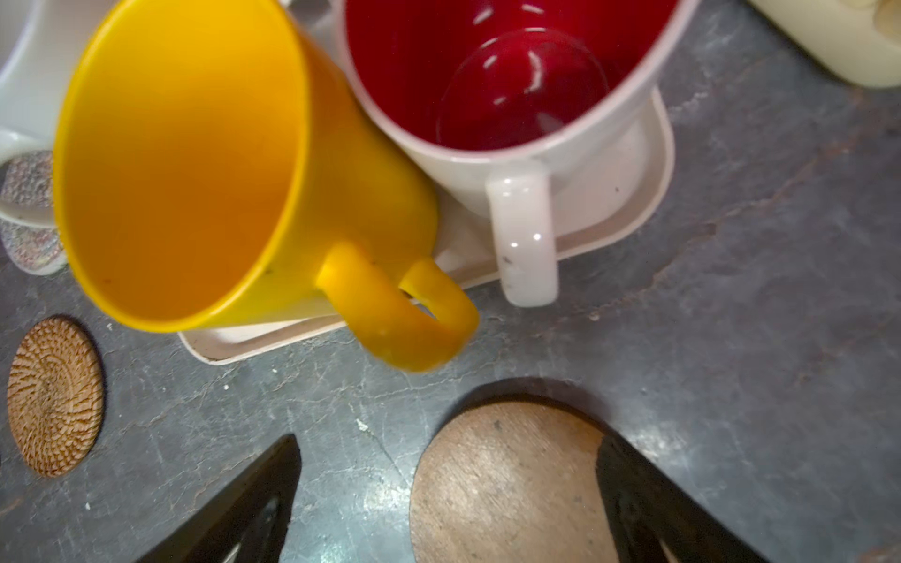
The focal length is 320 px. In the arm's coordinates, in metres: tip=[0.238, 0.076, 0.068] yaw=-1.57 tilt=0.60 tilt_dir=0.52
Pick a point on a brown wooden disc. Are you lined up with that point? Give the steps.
Brown wooden disc: at (505, 497)
Going straight down, the gripper lands at: (482, 390)
Gap right in the picture ≈ 0.012 m
Gap up in the picture ≈ -0.039 m
Picture right, in the arm's axes = (cos(yaw), sin(yaw)) = (cos(-1.57), sin(-1.57)) = (0.001, -1.000)
Picture up, in the arm's axes = (-sin(yaw), cos(yaw)) = (1.000, 0.001)
Move = gap right * picture right + gap up * picture up = 0.012 * (0.001, -1.000) + (-0.039) * (1.000, 0.001) = (-0.039, -0.012) m
Target = tip + move = (0.238, 0.076) + (-0.039, -0.012) = (0.199, 0.064) m
Length of the move = sqrt((-0.039)^2 + (-0.012)^2) = 0.041 m
Lined up (within 0.02 m)? 0.041 >= 0.02, so no
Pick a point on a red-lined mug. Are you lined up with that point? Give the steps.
Red-lined mug: at (502, 88)
Going straight down, the gripper lands at: (482, 390)
Gap right in the picture ≈ 0.012 m
Gap up in the picture ≈ 0.131 m
Picture right, in the arm's axes = (cos(yaw), sin(yaw)) = (cos(-1.57), sin(-1.57)) = (0.001, -1.000)
Picture up, in the arm's axes = (-sin(yaw), cos(yaw)) = (1.000, 0.001)
Move = gap right * picture right + gap up * picture up = 0.012 * (0.001, -1.000) + 0.131 * (1.000, 0.001) = (0.131, -0.012) m
Target = tip + move = (0.238, 0.076) + (0.131, -0.012) = (0.369, 0.064) m
Length of the move = sqrt(0.131^2 + (-0.012)^2) = 0.132 m
Lined up (within 0.02 m)? 0.132 >= 0.02, so no
